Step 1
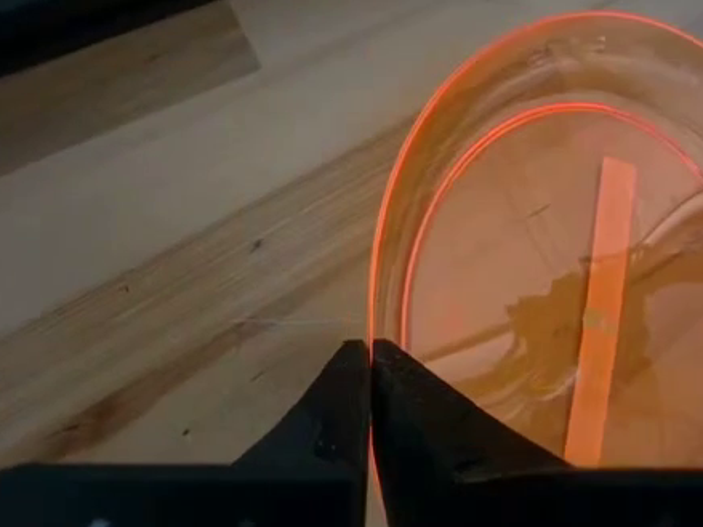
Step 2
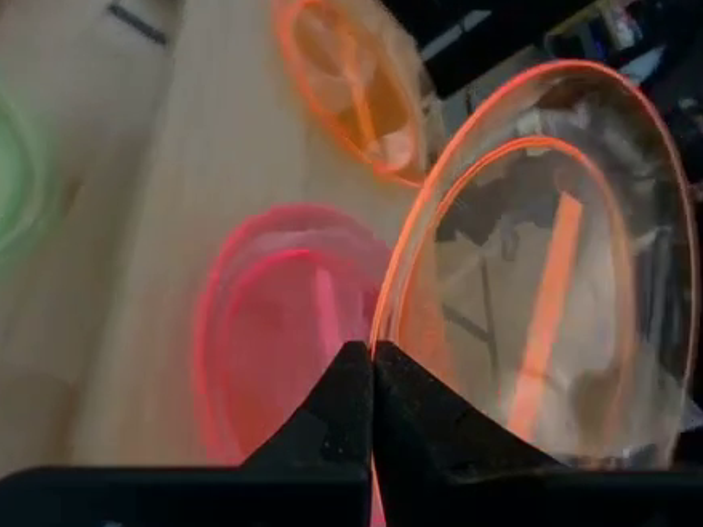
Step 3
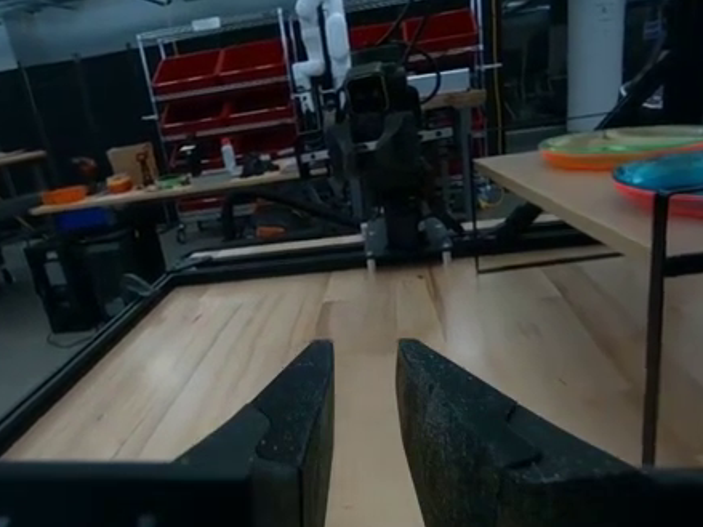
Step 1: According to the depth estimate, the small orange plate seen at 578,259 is 0.14 m from the camera.
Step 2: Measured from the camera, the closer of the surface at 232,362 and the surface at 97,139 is the surface at 232,362.
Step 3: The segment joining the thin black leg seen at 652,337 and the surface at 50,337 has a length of 3.40 m.
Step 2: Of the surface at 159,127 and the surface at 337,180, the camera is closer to the surface at 159,127.
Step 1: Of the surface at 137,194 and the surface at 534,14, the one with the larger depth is the surface at 534,14.
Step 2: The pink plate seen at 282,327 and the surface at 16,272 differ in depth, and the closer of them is the pink plate seen at 282,327.
